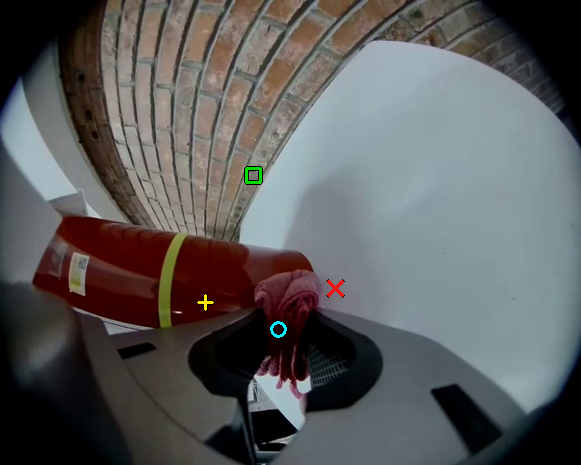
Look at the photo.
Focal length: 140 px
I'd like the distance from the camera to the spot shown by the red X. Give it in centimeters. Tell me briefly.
The depth is 13.0 cm.
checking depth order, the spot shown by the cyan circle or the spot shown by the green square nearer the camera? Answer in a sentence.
The closer one is the spot shown by the cyan circle.
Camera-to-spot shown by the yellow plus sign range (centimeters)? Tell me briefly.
Looks like 10.3 cm.
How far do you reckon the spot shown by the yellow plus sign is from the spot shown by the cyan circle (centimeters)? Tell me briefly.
My estimate is 6.7 cm.
